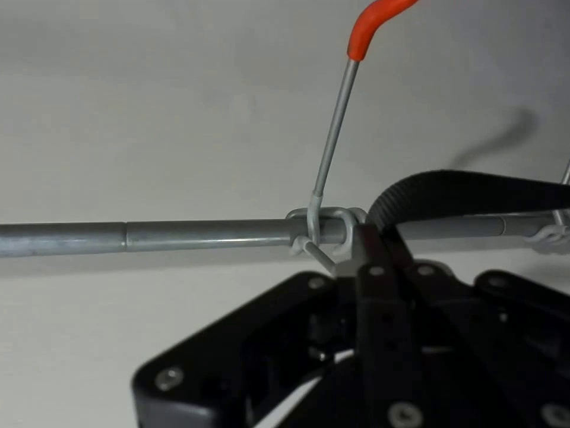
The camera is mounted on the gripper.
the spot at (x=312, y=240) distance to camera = 45.7 cm
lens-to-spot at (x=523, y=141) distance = 83.9 cm
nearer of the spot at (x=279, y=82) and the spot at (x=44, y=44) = the spot at (x=44, y=44)
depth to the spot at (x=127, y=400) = 7.9 cm
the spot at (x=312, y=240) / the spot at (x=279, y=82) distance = 32.2 cm
